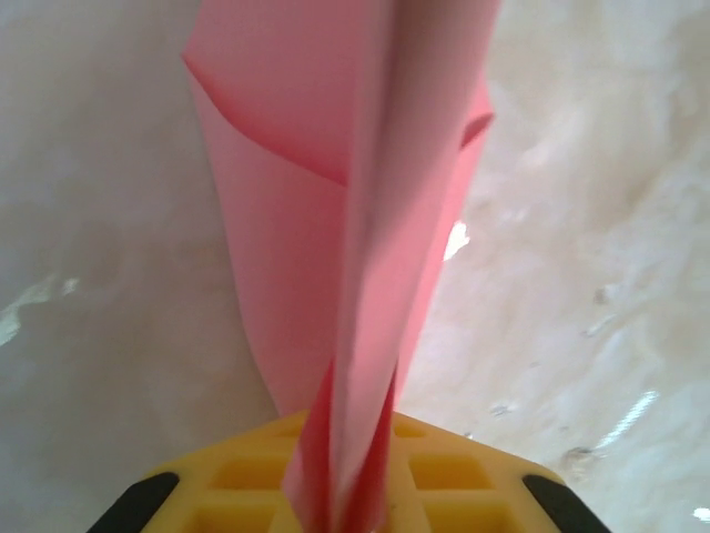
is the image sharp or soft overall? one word Soft
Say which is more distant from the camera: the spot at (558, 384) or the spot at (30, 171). spot at (558, 384)
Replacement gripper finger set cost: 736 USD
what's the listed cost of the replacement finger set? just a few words 736 USD
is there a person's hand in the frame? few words No, no hand visible.
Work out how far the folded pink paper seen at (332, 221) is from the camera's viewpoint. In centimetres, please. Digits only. 9.1
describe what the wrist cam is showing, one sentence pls A folded piece of pink paper-like material is held at the yellow gripper over a pale, mottled, shiny surface.
